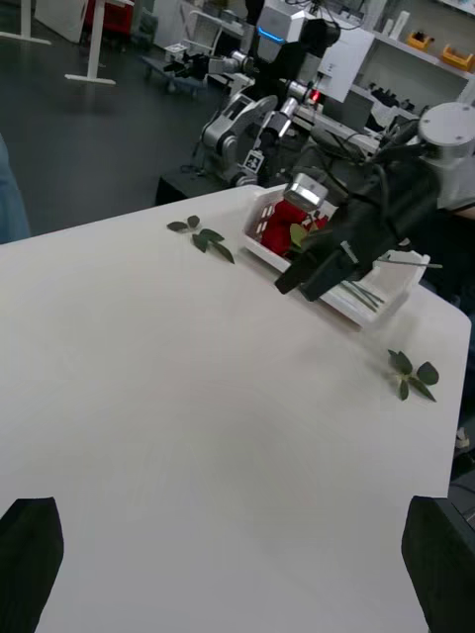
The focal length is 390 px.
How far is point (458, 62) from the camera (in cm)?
427.1
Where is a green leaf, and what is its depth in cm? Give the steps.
Pixel: (427, 374)
Edges: (420, 366), (437, 383)
Span in pixels = √((437 - 420)² + (383 - 366)²) = 24 px
Real span ≈ 4.3 cm
Distance = focal length · real span / span in pixels = 390 · 4.3 / 24 = 69.9 cm
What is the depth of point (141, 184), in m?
2.694
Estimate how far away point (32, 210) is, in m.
2.054
